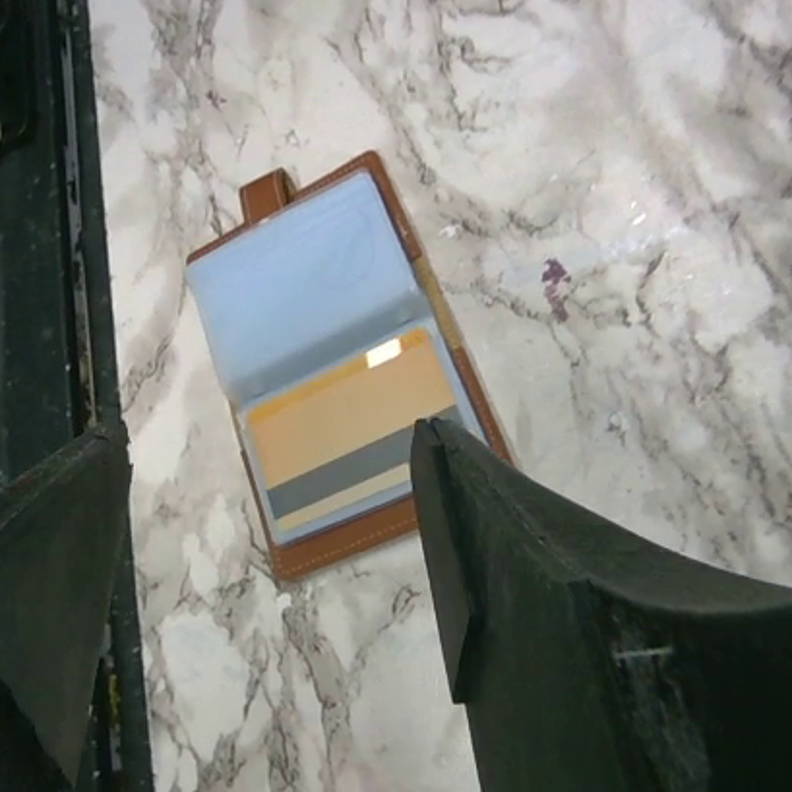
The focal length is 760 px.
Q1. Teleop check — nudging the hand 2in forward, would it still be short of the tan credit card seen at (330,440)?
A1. yes

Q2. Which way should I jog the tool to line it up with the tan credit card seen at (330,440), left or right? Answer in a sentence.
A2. To reach the tan credit card seen at (330,440), the hand has to go right.

